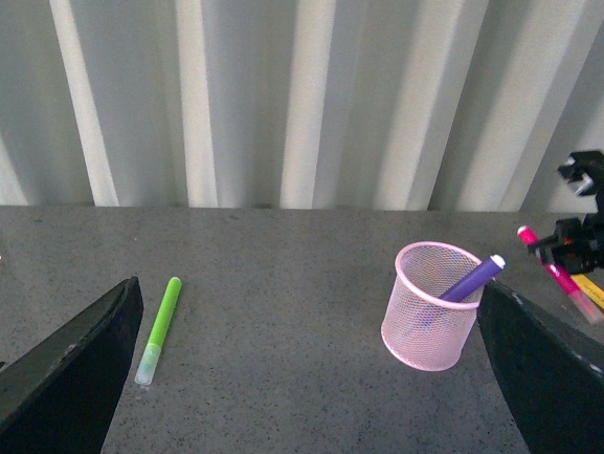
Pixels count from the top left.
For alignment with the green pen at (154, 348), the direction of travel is left.
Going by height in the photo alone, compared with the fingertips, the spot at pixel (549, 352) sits lower.
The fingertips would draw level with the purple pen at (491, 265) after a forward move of 21.9cm.
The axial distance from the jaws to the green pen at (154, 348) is 20.6cm.
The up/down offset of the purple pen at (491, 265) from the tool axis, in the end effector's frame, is 16.1cm down.
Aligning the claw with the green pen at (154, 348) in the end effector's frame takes 12.0cm left and 25.1cm down.
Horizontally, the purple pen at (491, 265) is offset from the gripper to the right.
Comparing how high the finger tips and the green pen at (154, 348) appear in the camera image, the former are higher.
